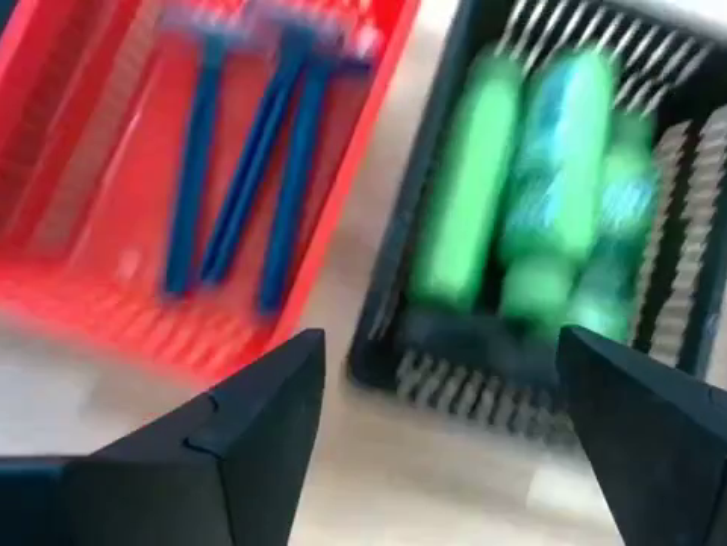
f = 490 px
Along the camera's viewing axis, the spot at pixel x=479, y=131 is 0.18 meters out.
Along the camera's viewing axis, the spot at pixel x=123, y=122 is 0.21 meters out.
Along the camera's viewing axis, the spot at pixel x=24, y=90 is 0.17 meters out.
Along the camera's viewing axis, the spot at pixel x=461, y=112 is 0.18 meters out.
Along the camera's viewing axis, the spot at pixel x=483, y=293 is 0.20 meters out.
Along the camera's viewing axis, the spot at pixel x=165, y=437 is 0.06 meters out.
